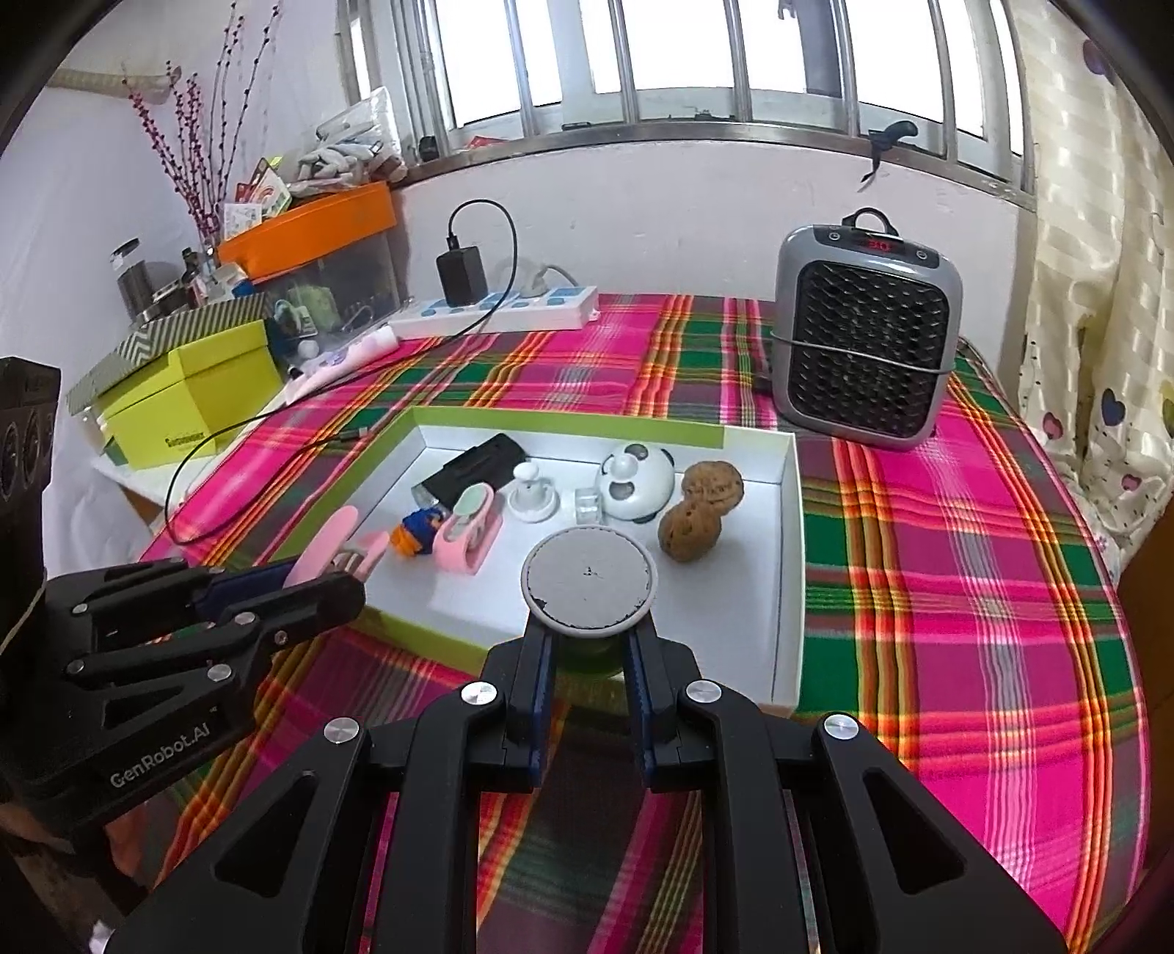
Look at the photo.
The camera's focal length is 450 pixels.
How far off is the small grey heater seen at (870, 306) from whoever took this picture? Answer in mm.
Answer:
196mm
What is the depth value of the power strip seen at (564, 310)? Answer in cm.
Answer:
42.7cm
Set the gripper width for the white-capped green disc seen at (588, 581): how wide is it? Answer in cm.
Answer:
3.3cm
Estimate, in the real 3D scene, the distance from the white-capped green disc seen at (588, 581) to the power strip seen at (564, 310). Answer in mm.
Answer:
380mm
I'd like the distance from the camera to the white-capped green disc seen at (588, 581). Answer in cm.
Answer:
10.8cm
